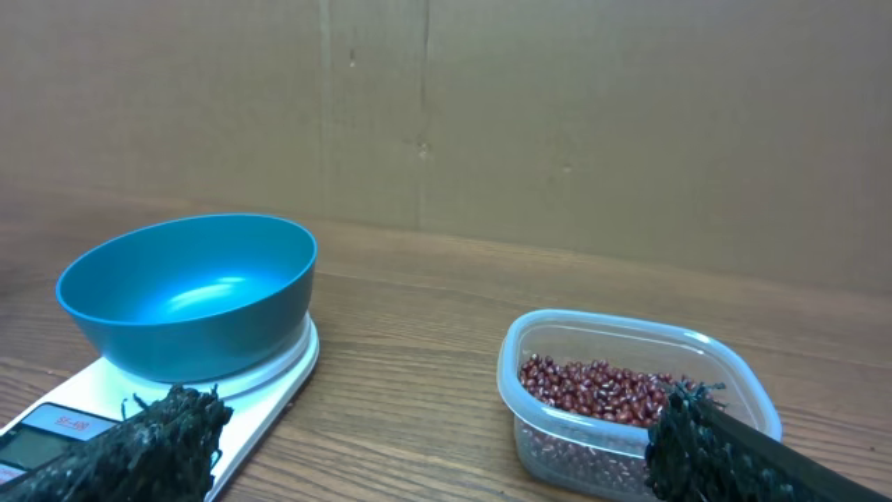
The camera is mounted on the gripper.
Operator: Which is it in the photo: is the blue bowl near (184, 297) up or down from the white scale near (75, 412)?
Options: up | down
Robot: up
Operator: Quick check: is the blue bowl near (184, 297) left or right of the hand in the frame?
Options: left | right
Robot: left
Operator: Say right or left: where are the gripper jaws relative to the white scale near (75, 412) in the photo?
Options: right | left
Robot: right
